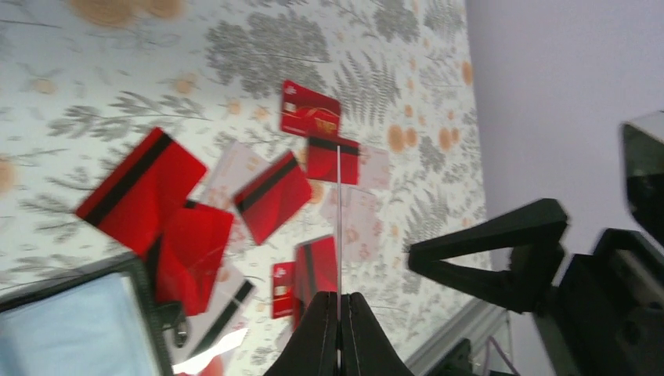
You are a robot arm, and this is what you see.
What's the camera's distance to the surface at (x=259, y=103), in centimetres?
about 32.8 cm

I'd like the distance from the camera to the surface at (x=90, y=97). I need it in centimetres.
about 23.2 cm

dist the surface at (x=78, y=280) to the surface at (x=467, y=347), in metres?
about 0.596 m

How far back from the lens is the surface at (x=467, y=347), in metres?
about 0.597 m

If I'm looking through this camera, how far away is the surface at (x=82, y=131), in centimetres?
about 22.8 cm

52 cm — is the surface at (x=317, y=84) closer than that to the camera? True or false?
true

